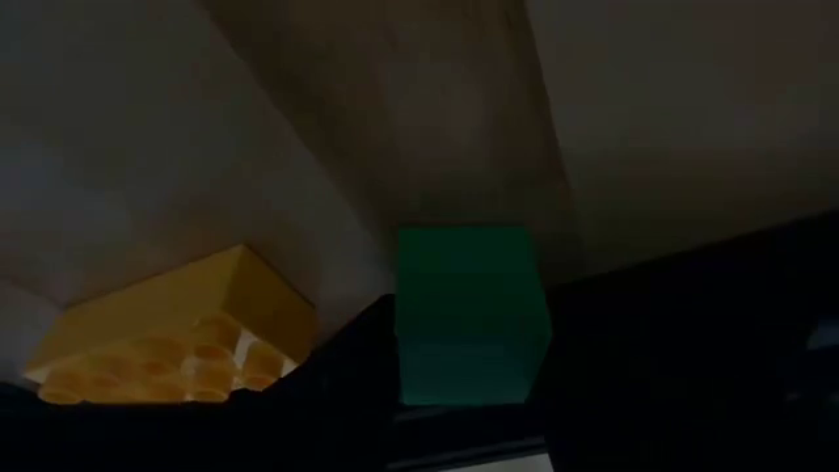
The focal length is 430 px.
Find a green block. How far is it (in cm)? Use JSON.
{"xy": [473, 320], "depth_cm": 8.3}
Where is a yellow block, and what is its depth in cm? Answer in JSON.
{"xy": [147, 345], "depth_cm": 9.8}
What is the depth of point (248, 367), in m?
0.106
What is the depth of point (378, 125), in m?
0.082
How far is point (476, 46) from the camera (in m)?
0.071
